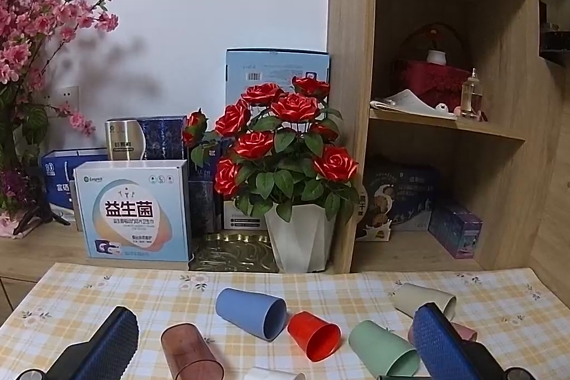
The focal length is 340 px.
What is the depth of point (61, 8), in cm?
61.8
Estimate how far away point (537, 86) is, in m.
0.571
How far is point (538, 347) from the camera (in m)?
0.461
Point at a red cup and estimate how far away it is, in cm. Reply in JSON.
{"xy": [314, 334], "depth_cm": 51.1}
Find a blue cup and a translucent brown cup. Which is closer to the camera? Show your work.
Blue cup: at (258, 314), depth ≈ 50.1 cm
Translucent brown cup: at (194, 367), depth ≈ 39.2 cm
Comparison: 39.2 < 50.1
Closer to the camera: translucent brown cup
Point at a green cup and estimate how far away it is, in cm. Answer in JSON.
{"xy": [385, 352], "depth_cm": 42.2}
